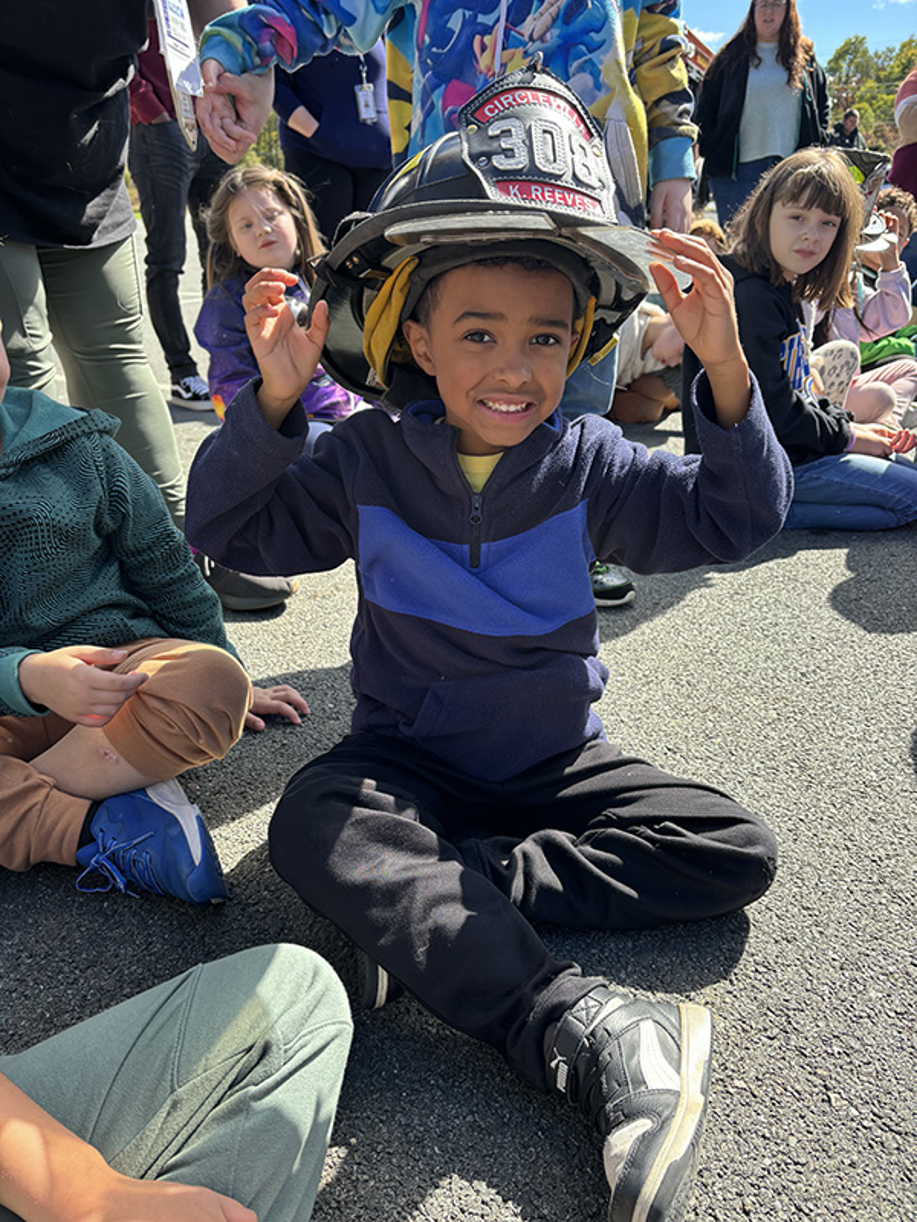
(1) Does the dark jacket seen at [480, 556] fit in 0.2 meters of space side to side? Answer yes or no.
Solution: no
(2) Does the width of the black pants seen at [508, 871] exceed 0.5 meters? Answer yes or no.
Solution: no
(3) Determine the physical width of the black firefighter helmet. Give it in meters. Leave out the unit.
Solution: 0.31
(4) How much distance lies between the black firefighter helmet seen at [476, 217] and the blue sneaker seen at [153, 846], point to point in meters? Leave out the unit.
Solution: 0.63
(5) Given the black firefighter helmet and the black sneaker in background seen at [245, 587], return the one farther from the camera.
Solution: black sneaker in background
